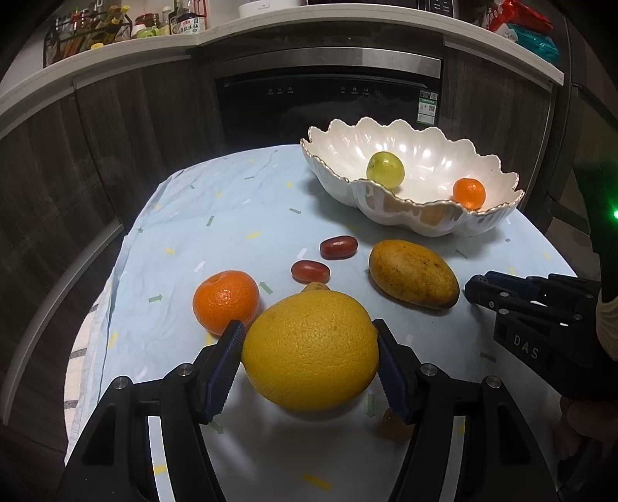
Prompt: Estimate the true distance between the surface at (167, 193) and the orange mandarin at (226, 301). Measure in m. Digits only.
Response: 0.274

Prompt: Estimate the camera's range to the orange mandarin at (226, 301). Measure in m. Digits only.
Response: 0.137

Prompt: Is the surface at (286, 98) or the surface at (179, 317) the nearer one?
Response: surface at (179, 317)

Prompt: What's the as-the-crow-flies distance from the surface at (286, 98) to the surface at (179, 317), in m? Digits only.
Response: 0.572

